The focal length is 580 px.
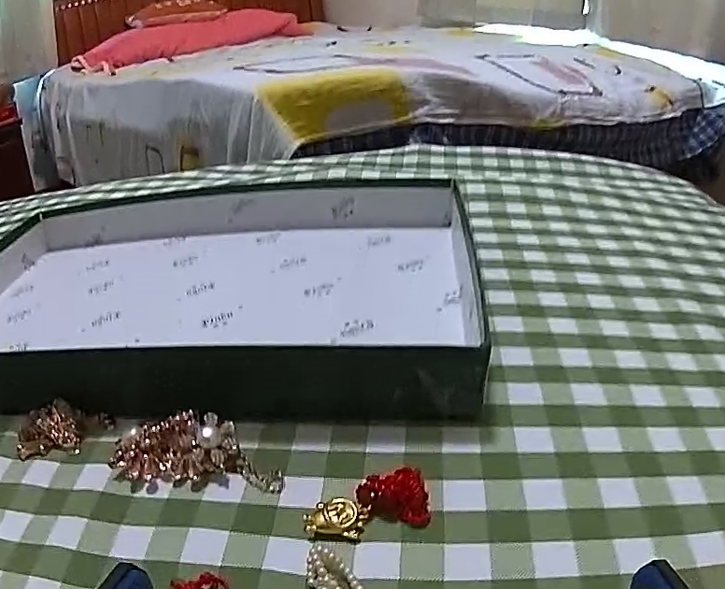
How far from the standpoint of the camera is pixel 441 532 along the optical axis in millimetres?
175

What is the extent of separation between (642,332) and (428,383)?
0.457 ft

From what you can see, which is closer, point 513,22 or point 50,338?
point 50,338

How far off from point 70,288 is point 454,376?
0.911 ft

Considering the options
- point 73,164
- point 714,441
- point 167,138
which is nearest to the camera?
point 714,441

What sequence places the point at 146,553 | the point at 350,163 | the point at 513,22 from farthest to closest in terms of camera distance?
the point at 513,22 > the point at 350,163 > the point at 146,553

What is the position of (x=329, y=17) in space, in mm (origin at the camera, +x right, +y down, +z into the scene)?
(-190, -1502, 2843)

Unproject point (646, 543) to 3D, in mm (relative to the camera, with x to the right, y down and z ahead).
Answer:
(96, 80, 163)

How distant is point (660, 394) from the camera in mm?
234

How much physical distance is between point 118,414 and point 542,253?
0.27 meters

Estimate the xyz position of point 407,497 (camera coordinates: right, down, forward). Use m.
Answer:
(0.015, 0.067, 0.182)

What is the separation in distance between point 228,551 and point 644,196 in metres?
0.46

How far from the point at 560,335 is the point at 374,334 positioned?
9.3cm

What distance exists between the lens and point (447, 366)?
0.695ft

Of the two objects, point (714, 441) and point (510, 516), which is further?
point (714, 441)

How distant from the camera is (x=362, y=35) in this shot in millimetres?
1961

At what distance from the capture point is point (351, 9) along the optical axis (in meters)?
2.69

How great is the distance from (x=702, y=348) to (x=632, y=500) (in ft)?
0.42

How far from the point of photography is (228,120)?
0.74 m

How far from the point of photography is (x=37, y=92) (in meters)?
2.10

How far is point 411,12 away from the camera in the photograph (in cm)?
239.2

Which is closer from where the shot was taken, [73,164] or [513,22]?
[73,164]

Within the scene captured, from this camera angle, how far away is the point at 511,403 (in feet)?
0.76
